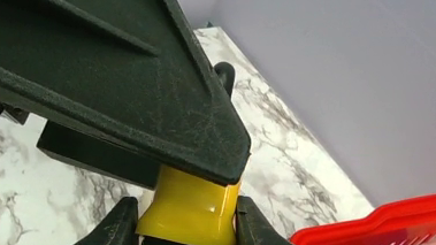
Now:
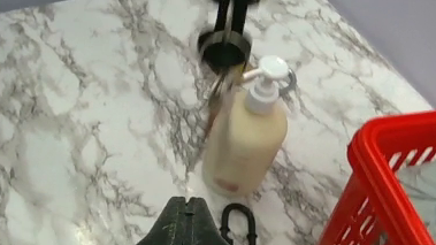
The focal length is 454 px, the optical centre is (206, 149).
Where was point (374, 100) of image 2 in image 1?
[299, 174]
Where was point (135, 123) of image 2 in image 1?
[55, 195]
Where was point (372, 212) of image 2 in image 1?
out of view
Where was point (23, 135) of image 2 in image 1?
out of view
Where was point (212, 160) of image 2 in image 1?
hidden
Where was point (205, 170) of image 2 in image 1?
out of view
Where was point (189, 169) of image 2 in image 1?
out of view
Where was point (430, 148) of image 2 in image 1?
out of view
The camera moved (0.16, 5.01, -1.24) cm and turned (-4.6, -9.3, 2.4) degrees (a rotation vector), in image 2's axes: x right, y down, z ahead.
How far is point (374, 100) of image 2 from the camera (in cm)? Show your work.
Same point in image 1: (299, 174)
Lens distortion: small
Without the rotation = (299, 174) rotated by (4.6, 9.3, -2.4) degrees = (379, 132)
Disparity in y = 132 - 100 = 32 px
Pixels from centre = 132 - 149 = -17 px
Depth = (focal length × move down - pixels from centre × move ahead) / disparity = (454 × 5.01 - (-17) × (-1.24)) / 32 = (2274.54 - 21.08) / 32 = 2253.46 / 32 = 70.4 cm
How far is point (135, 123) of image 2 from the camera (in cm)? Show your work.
Same point in image 1: (55, 195)
Lens distortion: small
Without the rotation = (55, 195) rotated by (4.6, 9.3, -2.4) degrees = (135, 162)
Disparity in y = 162 - 123 = 39 px
Pixels from centre = 162 - 149 = 13 px
Depth = (focal length × move down - pixels from centre × move ahead) / disparity = (454 × 5.01 - 13 × (-1.24)) / 39 = (2274.54 - (-16.12)) / 39 = 2290.66 / 39 = 58.7 cm
